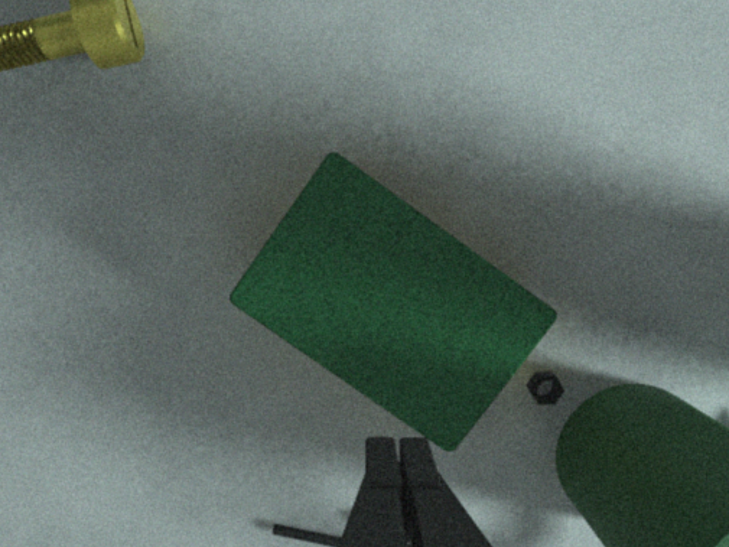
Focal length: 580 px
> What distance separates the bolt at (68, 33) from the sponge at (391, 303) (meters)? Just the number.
0.157
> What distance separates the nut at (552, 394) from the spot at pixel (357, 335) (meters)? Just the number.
0.098
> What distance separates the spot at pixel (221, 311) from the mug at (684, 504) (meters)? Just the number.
0.182
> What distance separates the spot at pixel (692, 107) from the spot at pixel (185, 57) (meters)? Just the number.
0.210
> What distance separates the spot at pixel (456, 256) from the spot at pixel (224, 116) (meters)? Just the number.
0.112
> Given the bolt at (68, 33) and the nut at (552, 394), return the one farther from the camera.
nut
